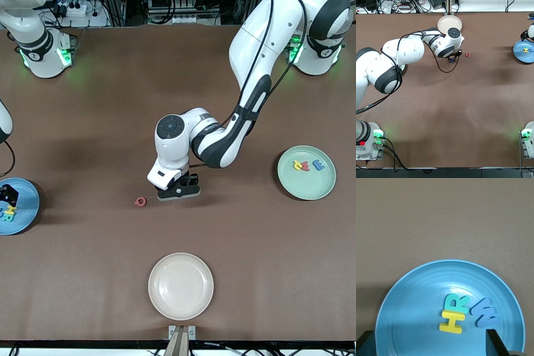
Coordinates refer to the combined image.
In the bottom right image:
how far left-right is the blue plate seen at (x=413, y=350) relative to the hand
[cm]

left 2.9

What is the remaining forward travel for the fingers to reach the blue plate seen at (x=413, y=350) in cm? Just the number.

8.5

